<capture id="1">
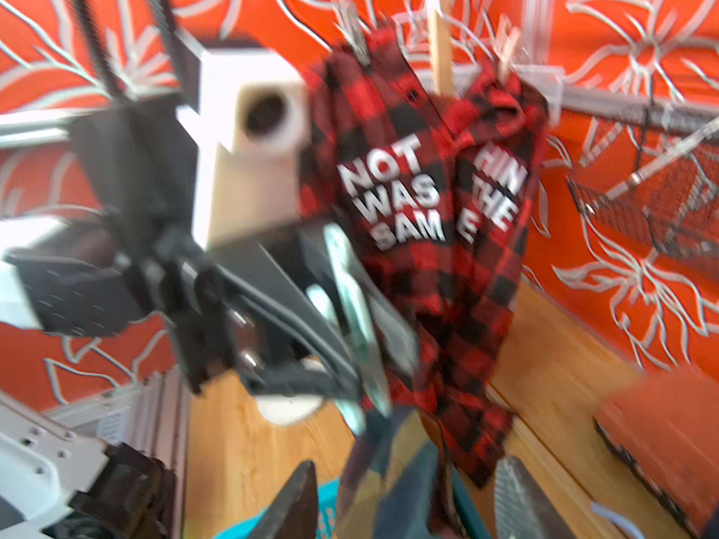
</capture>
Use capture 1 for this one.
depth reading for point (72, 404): 74.3 cm
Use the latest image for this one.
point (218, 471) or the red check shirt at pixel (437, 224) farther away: Point (218, 471)
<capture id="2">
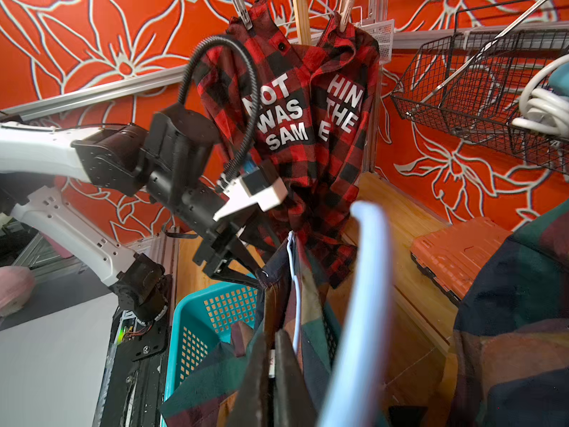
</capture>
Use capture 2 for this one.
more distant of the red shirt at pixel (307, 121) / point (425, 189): Point (425, 189)
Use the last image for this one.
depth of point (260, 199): 27.2 cm
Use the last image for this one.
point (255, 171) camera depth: 27.0 cm
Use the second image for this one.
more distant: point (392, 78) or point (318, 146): Point (392, 78)
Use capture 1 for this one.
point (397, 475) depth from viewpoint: 35.2 cm
